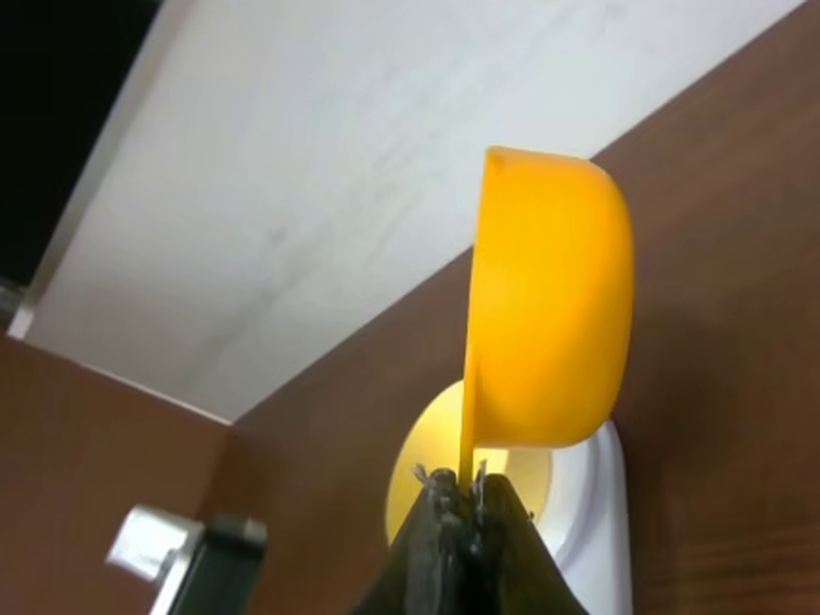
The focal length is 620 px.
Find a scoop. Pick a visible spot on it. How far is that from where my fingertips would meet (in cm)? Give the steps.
Where the fingertips would meet: at (476, 503), depth ≈ 9.5 cm
Scoop: at (548, 330), depth ≈ 10.4 cm
Ahead = object depth − fingertip depth = 10.4 − 9.5 = 0.9 cm
Right of the fingertips ≈ 1.2 cm
Down from the fingertips ≈ -2.6 cm
Straight-line distance = √(ahead² + right² + down²) = √(0.9² + 1.2² + (-2.6)²) = 3.0 cm
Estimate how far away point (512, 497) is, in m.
0.083
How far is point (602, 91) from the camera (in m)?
0.560
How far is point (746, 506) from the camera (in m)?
0.310
